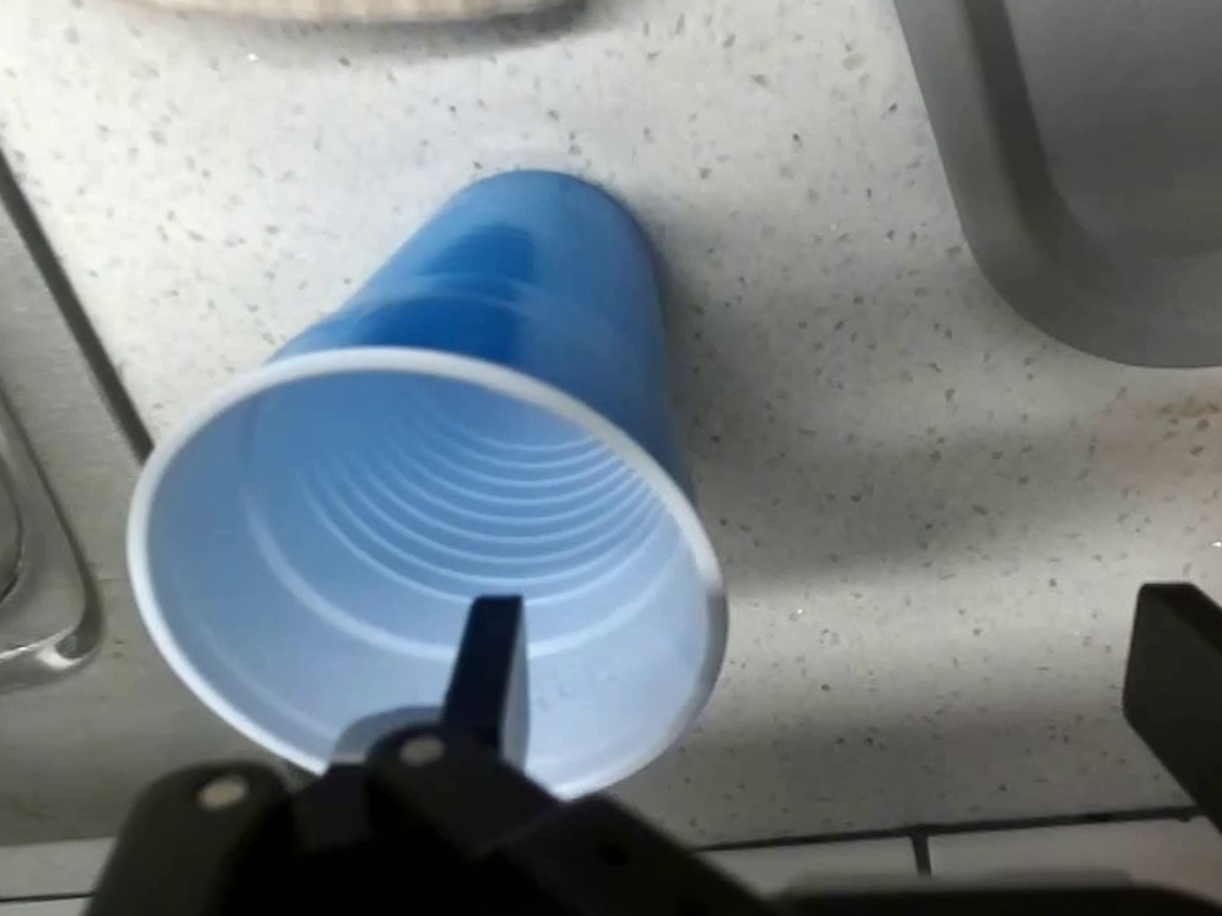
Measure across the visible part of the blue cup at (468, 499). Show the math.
Physical size ≈ 8.4 cm
Edges: (131, 571), (681, 454)
Size in the image = √((681 − 131)² + (571 − 454)²) = 562 px
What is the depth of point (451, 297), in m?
0.166
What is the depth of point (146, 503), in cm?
16.3
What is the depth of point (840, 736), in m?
0.351
